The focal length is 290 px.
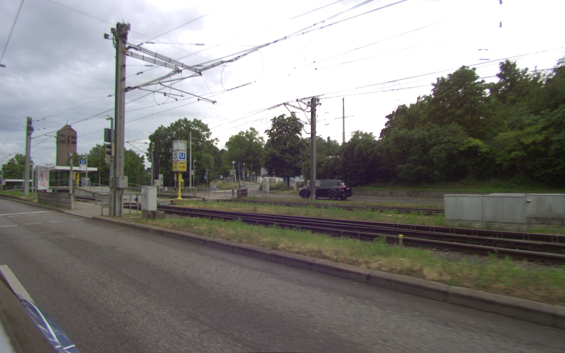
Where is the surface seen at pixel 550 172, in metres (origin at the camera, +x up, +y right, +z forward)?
(0.20, 20.03, 21.63)

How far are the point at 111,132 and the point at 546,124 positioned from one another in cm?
2788

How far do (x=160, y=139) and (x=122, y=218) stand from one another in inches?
2205

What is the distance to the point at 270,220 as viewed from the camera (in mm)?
11222

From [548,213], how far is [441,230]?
190 inches

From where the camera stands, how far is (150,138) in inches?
2472

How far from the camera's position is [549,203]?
418 inches

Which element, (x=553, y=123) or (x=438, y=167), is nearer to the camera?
(x=553, y=123)

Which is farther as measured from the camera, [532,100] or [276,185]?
[276,185]

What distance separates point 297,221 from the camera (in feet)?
37.5

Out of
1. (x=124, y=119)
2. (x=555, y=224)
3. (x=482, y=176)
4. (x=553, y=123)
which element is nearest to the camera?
(x=555, y=224)

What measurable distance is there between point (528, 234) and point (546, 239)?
0.39m

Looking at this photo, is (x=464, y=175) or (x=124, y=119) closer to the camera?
(x=124, y=119)

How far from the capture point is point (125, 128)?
494 inches

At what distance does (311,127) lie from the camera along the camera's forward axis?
2346 cm

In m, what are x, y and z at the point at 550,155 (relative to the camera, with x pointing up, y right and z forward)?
(1.48, 20.25, 21.81)

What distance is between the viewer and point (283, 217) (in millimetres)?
12656

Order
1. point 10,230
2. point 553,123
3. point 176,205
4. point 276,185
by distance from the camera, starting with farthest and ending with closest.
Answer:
point 276,185, point 553,123, point 176,205, point 10,230

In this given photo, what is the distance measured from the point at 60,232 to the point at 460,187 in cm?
2768

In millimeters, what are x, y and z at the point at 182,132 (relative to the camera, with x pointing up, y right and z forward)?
(9372, -21578, 66477)

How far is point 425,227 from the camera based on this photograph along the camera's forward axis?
939 cm

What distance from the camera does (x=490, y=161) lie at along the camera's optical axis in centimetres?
2542

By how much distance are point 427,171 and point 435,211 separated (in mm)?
13622
